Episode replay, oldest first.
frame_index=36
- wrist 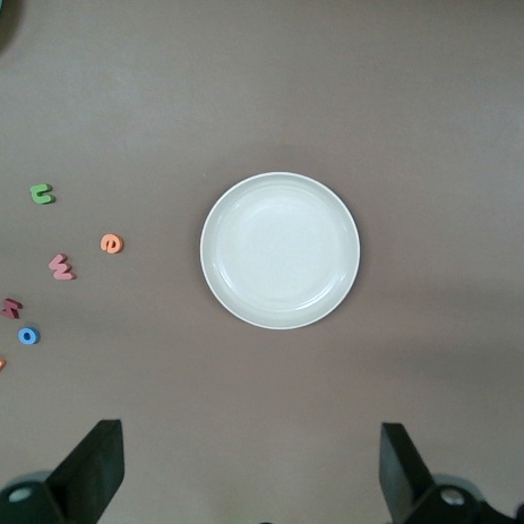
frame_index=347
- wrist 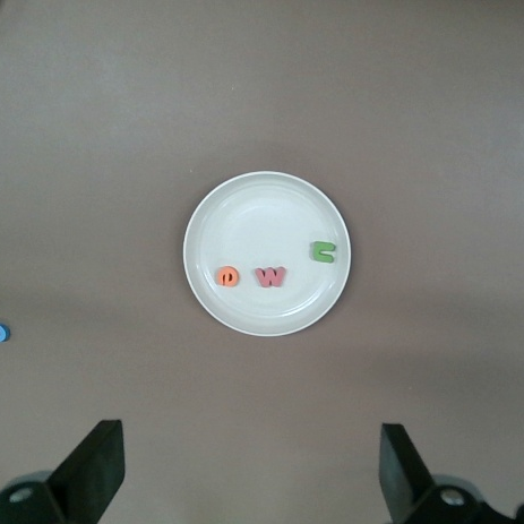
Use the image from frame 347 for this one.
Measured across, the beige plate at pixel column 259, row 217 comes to 19.9 cm.
